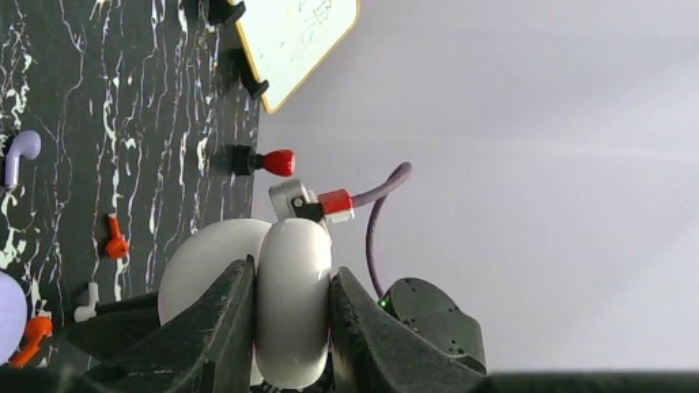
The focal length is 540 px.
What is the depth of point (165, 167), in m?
0.481
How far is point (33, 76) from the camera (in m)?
0.295
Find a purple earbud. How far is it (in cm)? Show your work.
Location: (27, 142)
Endpoints: (4, 177), (36, 133)
Size in pixels = sqrt((36 - 4)**2 + (177 - 133)**2) = 54 px
Real size ~ 2.8 cm
Distance from the camera = focal length * real size / size in pixels = 540 * 2.8 / 54 = 28.0 cm
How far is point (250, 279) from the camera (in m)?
0.132
